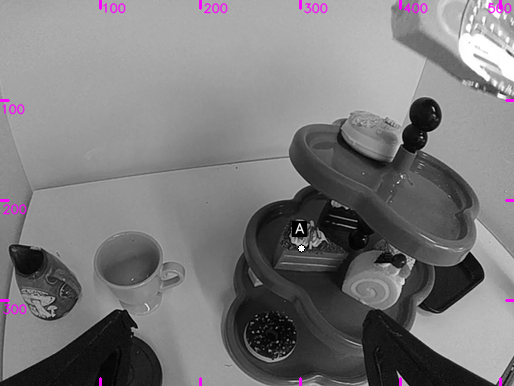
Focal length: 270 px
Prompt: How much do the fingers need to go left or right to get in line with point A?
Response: Right: 4.9 centimetres

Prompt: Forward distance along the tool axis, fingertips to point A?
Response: 14.2 centimetres

